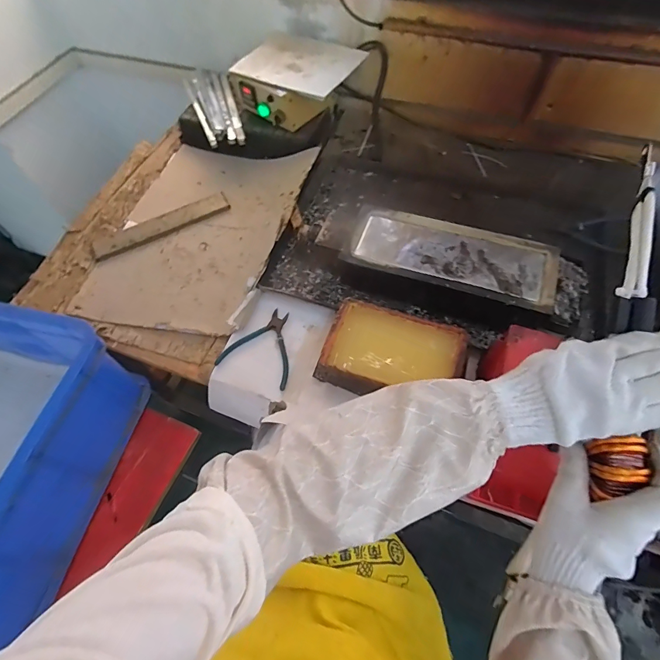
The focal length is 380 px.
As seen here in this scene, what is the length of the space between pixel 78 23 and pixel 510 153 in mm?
1267

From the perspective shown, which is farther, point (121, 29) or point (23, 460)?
point (121, 29)

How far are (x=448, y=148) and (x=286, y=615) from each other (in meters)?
0.953

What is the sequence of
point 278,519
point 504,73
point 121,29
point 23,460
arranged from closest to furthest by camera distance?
point 278,519 < point 23,460 < point 504,73 < point 121,29

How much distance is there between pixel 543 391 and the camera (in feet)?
1.049

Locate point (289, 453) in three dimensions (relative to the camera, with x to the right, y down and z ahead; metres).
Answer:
(-0.032, 0.098, 0.303)

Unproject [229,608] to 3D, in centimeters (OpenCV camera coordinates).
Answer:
(-6.1, 16.9, 23.4)

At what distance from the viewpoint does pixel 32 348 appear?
69.5 cm

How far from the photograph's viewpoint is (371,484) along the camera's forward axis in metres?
0.304

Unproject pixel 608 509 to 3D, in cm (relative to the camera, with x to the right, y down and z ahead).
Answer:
(23.6, 15.2, 32.6)

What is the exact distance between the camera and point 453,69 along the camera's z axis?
877 mm

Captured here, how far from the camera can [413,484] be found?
1.027 ft

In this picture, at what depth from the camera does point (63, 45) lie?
3.659 ft

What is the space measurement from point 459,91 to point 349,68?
10.56 inches

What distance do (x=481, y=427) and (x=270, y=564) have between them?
18.8 centimetres

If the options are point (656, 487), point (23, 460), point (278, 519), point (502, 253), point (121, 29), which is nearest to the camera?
point (278, 519)

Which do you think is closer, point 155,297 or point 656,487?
point 656,487

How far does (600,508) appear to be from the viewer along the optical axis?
330mm

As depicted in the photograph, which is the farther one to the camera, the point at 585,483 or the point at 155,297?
the point at 155,297

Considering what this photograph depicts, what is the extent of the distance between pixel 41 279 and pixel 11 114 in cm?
65.8

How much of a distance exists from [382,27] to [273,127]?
31.9 centimetres

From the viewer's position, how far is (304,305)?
2.279 feet

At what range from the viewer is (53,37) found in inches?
42.85
